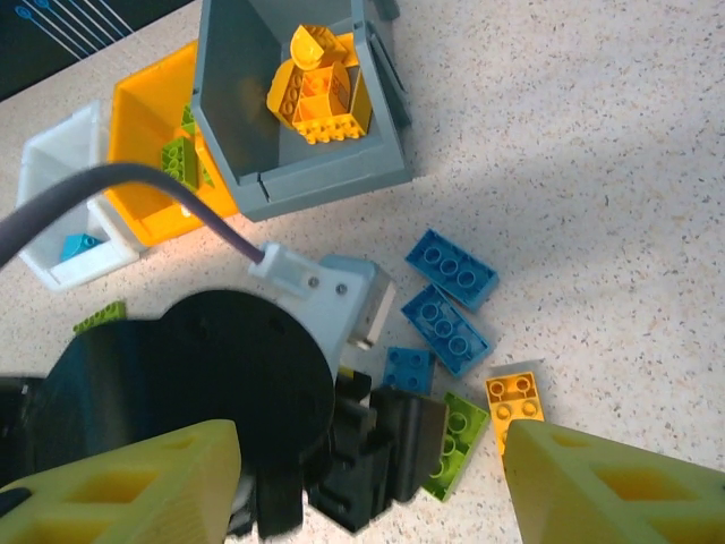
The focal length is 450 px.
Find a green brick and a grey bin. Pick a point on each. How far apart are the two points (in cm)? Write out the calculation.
Green brick: pixel (467, 418), depth ≈ 29.1 cm
Grey bin: pixel (275, 175), depth ≈ 36.8 cm
Gap across the image ≈ 22.7 cm
Depth gap = 36.8 - 29.1 = 7.7 cm
Total distance = sqrt(gap across the image^2 + depth gap^2) = sqrt(22.7^2 + 7.7^2) = 24.0 cm
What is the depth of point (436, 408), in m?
0.244
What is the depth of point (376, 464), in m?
0.212
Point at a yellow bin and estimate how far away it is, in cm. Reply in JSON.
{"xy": [152, 96], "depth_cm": 48.5}
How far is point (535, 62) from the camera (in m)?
0.375
